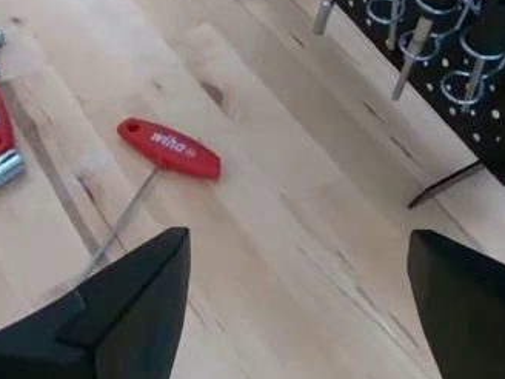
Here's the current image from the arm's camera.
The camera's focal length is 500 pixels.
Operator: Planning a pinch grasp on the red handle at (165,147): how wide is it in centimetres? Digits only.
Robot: 2.6
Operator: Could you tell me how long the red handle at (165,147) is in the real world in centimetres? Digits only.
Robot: 7.7
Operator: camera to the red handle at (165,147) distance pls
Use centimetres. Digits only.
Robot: 33.2
